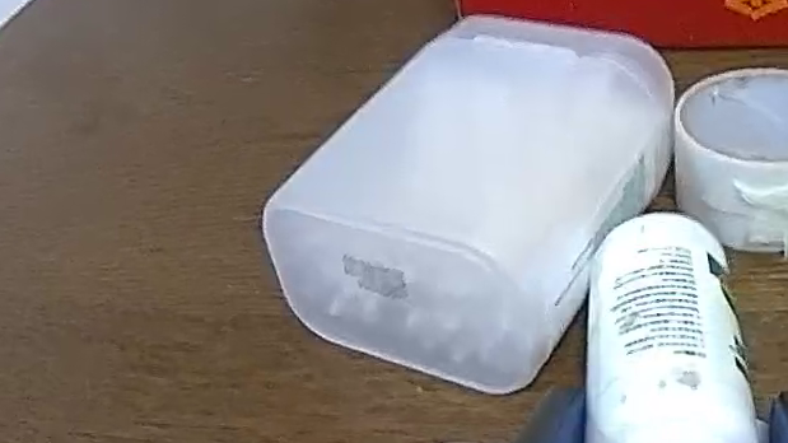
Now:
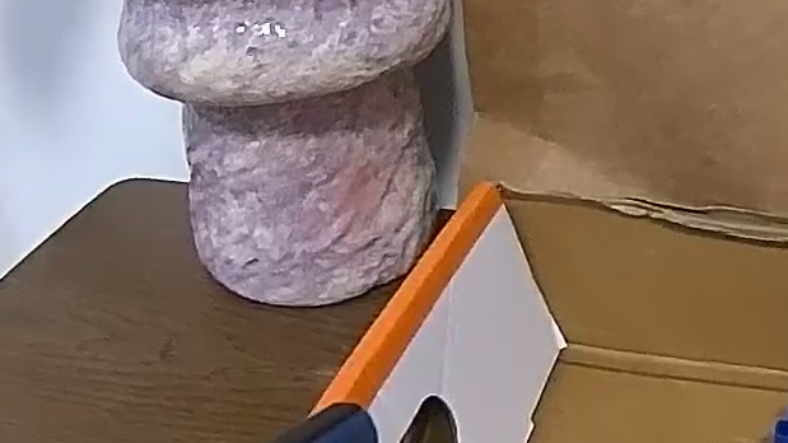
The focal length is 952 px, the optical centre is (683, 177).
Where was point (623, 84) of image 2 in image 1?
out of view
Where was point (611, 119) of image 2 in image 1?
out of view
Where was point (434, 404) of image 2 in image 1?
out of view
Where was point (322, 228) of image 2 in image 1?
out of view
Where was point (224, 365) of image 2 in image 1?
out of view
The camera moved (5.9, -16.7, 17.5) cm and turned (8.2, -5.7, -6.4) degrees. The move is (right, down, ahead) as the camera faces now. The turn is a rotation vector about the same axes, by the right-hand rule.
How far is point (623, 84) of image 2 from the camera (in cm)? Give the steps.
Same point in image 1: out of view, so can't triangulate
Depth by eye: about 34.5 cm
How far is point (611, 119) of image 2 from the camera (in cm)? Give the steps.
Same point in image 1: out of view, so can't triangulate
Depth by eye: about 35.3 cm
